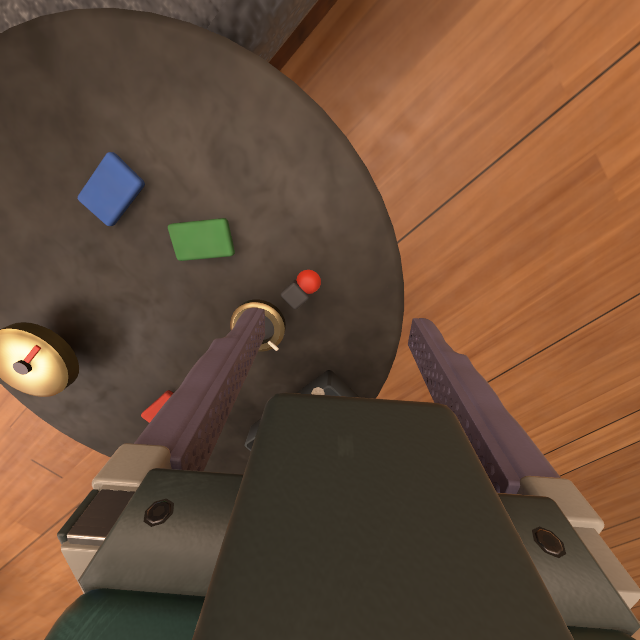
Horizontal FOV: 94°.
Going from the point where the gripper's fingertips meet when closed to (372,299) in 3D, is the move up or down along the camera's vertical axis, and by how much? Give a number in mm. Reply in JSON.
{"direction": "up", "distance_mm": 27}

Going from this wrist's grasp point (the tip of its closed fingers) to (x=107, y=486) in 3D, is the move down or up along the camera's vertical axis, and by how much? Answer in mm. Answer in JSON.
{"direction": "down", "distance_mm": 32}

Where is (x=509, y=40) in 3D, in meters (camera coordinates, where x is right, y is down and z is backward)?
(0.368, -0.543, -0.581)

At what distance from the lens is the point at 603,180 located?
0.673 m

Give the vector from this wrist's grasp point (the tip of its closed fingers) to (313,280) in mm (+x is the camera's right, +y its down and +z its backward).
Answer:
(-16, -40, -110)

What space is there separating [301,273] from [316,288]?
0.79 inches

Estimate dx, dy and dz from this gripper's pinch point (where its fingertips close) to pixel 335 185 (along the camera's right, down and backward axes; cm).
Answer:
(0.5, -13.3, -11.9)

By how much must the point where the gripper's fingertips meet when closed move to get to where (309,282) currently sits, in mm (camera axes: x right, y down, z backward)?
(-19, -39, -110)

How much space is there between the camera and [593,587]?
45 millimetres

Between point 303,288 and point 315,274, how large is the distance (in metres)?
0.017

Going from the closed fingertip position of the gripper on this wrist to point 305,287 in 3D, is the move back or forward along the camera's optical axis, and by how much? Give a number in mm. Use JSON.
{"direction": "forward", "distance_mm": 113}

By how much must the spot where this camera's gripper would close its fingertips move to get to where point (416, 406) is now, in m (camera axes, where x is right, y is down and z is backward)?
(0.006, 0.010, 0.120)

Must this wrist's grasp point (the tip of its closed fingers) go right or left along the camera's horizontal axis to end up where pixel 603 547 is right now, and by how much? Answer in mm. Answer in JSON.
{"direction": "right", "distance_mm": 48}

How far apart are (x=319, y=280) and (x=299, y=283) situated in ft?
0.064

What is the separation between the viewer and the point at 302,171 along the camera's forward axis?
0.283 metres

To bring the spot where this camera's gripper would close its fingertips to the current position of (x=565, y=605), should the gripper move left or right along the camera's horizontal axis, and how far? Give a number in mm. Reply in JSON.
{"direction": "right", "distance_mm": 26}

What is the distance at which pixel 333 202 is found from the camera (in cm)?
29.4

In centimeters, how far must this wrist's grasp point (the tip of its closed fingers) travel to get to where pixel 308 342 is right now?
19.5

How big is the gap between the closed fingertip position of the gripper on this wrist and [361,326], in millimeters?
184

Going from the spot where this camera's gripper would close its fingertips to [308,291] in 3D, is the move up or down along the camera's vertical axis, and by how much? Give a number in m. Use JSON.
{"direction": "up", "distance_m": 0.031}
